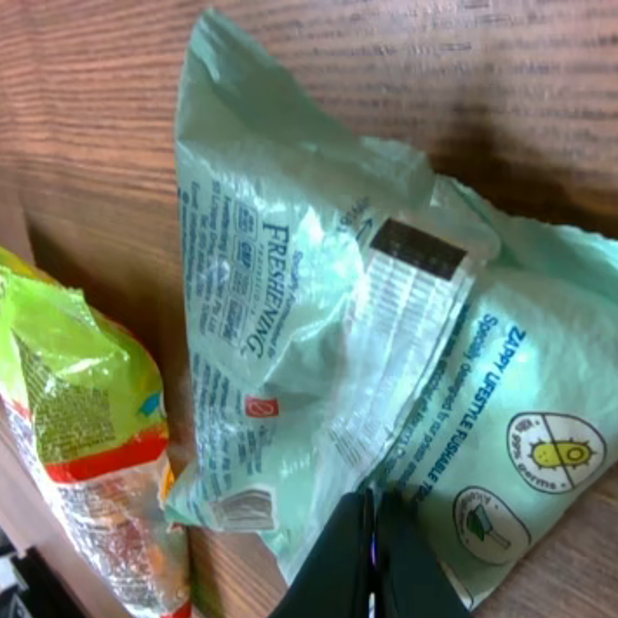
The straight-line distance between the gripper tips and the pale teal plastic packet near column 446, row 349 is 4.1 cm.
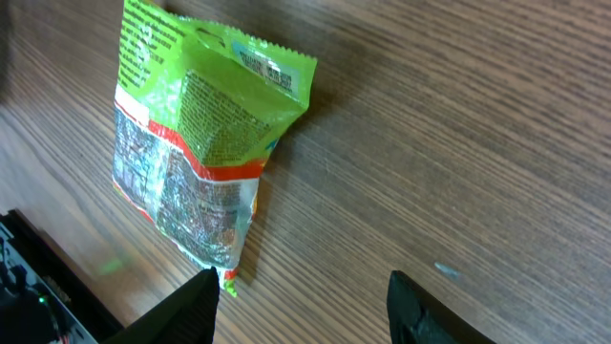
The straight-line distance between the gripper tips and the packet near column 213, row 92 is 10.5 cm.
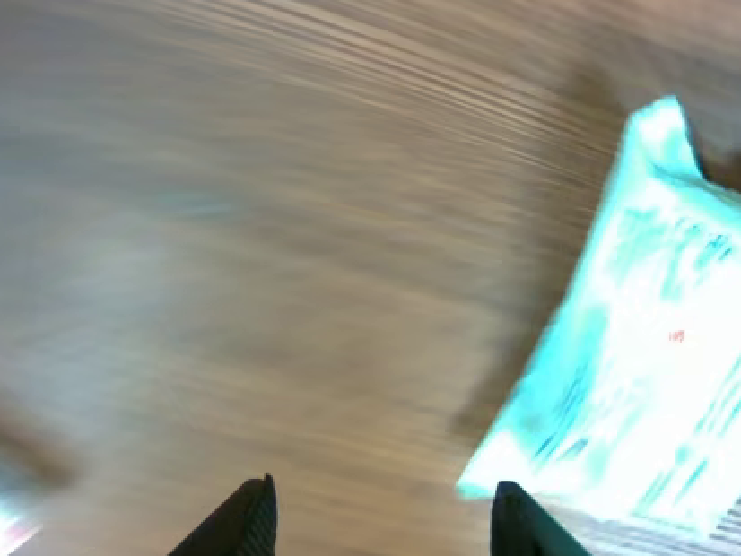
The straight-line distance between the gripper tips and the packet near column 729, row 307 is 10.4 cm.
